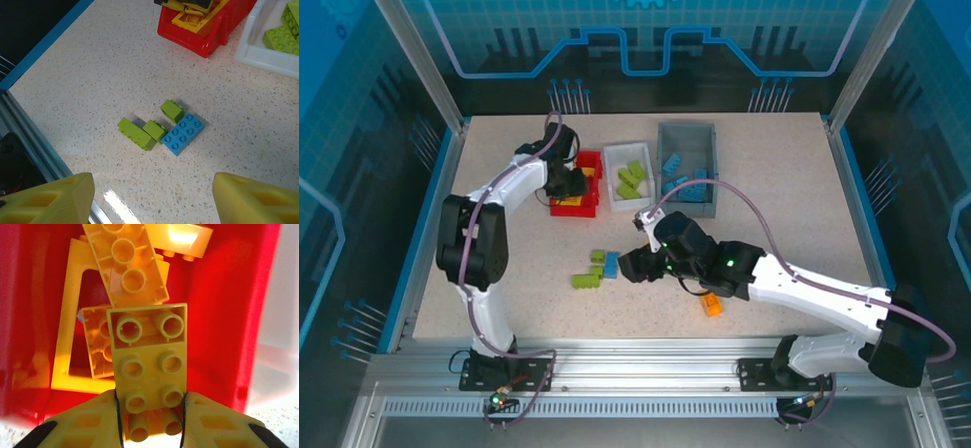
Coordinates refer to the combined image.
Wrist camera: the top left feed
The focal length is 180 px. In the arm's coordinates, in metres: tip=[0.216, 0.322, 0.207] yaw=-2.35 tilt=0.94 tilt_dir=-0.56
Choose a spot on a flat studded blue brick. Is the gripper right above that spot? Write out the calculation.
Flat studded blue brick: at (183, 134)
Spot straight below the gripper: (191, 194)
Offset right in the picture ≈ -0.002 m
Offset up in the picture ≈ 0.083 m
Picture right, in the arm's axes = (cos(yaw), sin(yaw)) = (cos(-2.35), sin(-2.35)) = (-0.703, -0.711)
Picture up, in the arm's axes = (-sin(yaw), cos(yaw)) = (0.711, -0.703)
Move = offset right × picture right + offset up × picture up = -0.002 × (-0.703, -0.711) + 0.083 × (0.711, -0.703) = (0.060, -0.057) m
New position = tip + move = (0.216, 0.322) + (0.060, -0.057) = (0.276, 0.265) m
Length of the move = √(0.060² + (-0.057)²) = 0.083 m
Lined up (within 0.02 m)? 0.083 ≥ 0.02, so no
